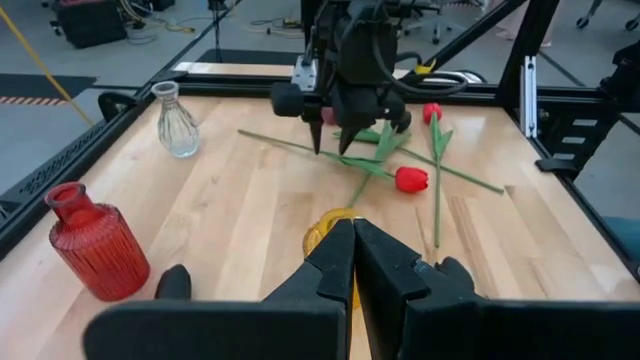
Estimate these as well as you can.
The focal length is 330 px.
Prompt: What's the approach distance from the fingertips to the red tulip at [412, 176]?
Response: about 33.3 cm

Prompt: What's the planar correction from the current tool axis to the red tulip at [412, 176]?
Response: 11.4 cm right and 9.0 cm down

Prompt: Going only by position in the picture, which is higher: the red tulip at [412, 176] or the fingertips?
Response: the red tulip at [412, 176]

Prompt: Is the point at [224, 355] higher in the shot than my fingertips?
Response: no

